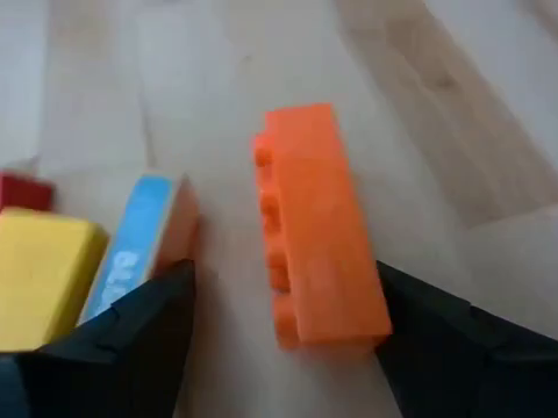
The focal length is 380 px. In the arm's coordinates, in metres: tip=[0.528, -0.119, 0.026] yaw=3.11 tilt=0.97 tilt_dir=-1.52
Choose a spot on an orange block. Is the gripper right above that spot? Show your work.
Orange block: at (317, 226)
Going straight down, the gripper lands at: (275, 277)
Offset right in the picture ≈ 0.011 m
Offset up in the picture ≈ 0.002 m
Picture right, in the arm's axes = (cos(yaw), sin(yaw)) = (cos(3.11), sin(3.11)) = (-1.000, 0.032)
Picture up, in the arm's axes = (-sin(yaw), cos(yaw)) = (-0.032, -1.000)
Move = offset right * picture right + offset up * picture up = 0.011 * (-1.000, 0.032) + 0.002 * (-0.032, -1.000) = (-0.011, -0.002) m
New position = tip + move = (0.528, -0.119) + (-0.011, -0.002) = (0.517, -0.121) m
Distance to move = sqrt((-0.011)^2 + (-0.002)^2) = 0.011 m
Lined up (within 0.02 m)? 0.011 < 0.02, so yes
